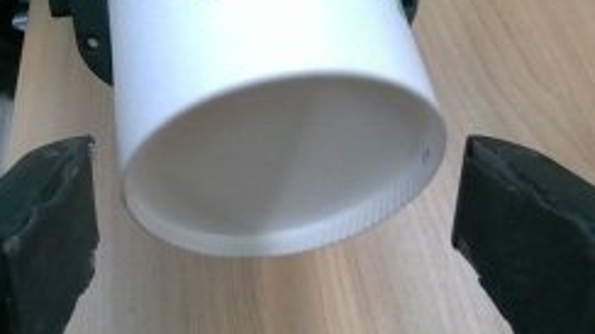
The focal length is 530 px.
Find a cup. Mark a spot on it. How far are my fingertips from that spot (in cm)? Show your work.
Where the fingertips would meet: at (275, 172), depth ≈ 11.2 cm
Cup: at (225, 37), depth ≈ 7.8 cm
Forward = object depth - fingertip depth = 7.8 - 11.2 = -3.4 cm
Right of the fingertips ≈ -1.0 cm
Down from the fingertips ≈ -2.2 cm
Distance = √(forward² + right² + down²) = √((-3.4)² + (-1.0)² + (-2.2)²) = 4.2 cm
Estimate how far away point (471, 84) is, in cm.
24.5
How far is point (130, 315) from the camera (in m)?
0.208
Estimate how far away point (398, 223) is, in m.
0.213
